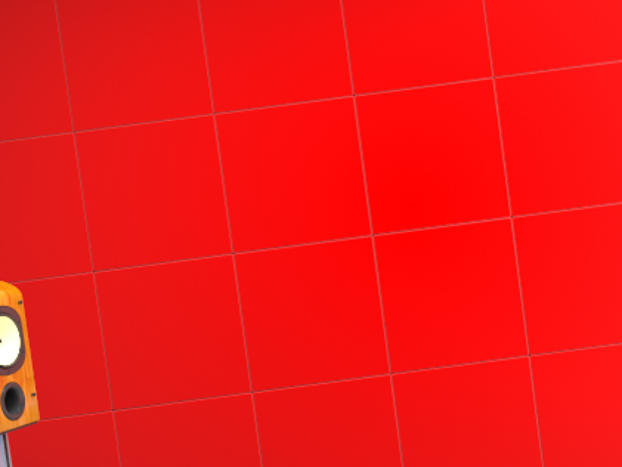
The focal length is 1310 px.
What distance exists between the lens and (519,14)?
4.61 meters

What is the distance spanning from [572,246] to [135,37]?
1.72 metres

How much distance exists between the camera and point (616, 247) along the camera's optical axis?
460 cm

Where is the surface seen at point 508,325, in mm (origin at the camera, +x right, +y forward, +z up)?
(707, 4634, -330)

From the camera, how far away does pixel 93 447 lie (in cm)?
476

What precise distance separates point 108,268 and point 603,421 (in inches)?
72.8

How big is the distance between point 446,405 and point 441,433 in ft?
0.34

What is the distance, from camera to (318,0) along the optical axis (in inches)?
184

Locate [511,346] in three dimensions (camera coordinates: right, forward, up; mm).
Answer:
(718, 4634, -404)

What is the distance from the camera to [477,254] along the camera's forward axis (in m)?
4.64

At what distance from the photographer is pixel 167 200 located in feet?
15.5

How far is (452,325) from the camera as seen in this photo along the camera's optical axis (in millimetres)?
4649

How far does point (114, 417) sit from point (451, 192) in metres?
1.44

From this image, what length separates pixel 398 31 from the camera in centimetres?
464

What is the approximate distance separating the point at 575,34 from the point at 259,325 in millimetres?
1527

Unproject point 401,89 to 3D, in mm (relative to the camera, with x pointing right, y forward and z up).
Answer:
(321, 4649, 511)

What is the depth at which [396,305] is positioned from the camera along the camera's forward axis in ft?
15.3

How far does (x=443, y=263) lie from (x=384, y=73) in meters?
0.71
